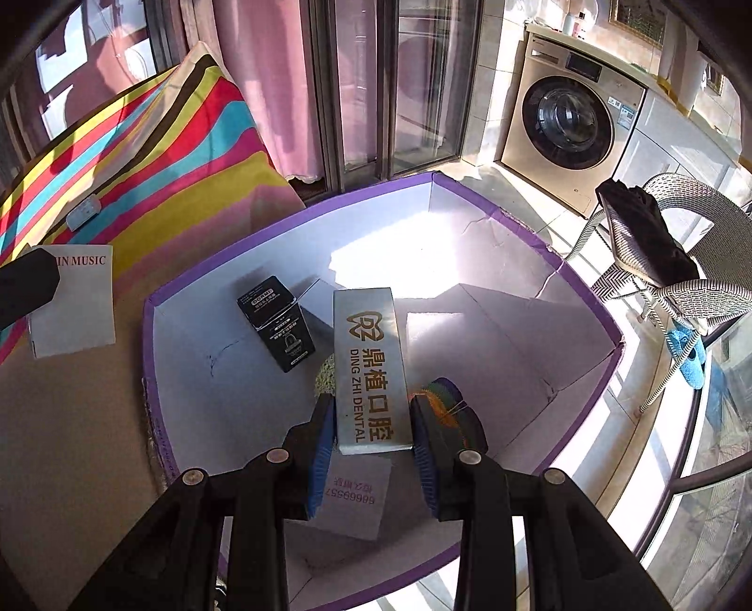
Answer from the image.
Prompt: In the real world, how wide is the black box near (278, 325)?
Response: 3.9 cm.

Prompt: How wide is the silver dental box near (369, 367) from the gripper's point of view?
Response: 2.9 cm.

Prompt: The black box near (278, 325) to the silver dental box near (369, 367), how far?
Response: 12.0 cm.

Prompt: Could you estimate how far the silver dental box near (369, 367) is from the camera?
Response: 12.1 cm.

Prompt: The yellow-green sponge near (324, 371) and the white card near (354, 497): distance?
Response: 10.2 cm.

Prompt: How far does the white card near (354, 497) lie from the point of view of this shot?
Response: 18.4 cm.

